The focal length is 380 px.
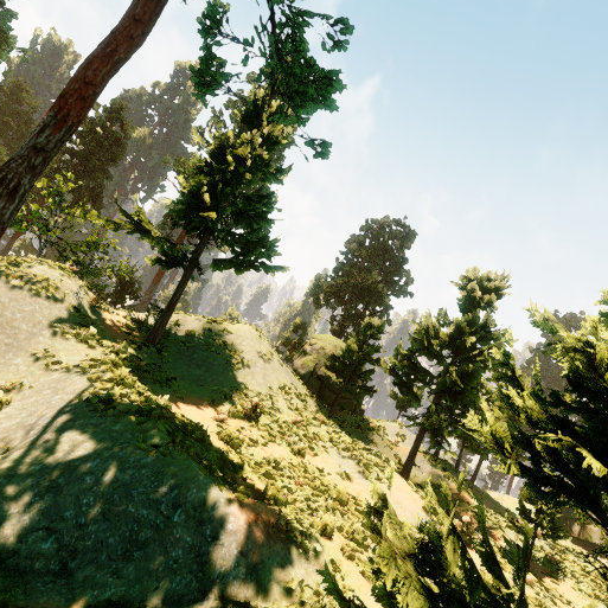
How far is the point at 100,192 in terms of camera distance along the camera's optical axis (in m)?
44.3

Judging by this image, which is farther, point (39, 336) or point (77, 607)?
point (39, 336)

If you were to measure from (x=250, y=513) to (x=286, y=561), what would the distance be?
110 centimetres

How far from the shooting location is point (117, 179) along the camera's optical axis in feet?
249

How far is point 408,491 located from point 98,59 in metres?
15.4

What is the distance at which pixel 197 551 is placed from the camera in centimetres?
717

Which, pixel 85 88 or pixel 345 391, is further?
pixel 345 391

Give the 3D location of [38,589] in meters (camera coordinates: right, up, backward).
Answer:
(-4.24, -4.56, -6.54)

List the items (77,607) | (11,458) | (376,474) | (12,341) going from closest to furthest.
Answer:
(77,607)
(11,458)
(12,341)
(376,474)

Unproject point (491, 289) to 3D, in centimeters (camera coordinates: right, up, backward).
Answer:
(901, 70, -1773)

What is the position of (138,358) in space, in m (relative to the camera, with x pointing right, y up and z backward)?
(-5.87, -1.91, -13.96)

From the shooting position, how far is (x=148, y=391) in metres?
11.6

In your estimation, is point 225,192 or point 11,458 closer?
point 11,458

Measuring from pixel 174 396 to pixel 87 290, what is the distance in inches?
233

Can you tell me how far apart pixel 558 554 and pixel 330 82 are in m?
19.7

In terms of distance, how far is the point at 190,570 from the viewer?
6.98m

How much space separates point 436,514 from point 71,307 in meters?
14.4

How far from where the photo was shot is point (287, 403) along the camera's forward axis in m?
16.7

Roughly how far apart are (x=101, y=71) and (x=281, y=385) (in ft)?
43.3

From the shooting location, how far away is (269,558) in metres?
7.39

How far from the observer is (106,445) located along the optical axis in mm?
8431

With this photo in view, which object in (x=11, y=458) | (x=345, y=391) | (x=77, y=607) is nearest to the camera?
(x=77, y=607)

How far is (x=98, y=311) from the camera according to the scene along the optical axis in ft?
50.7
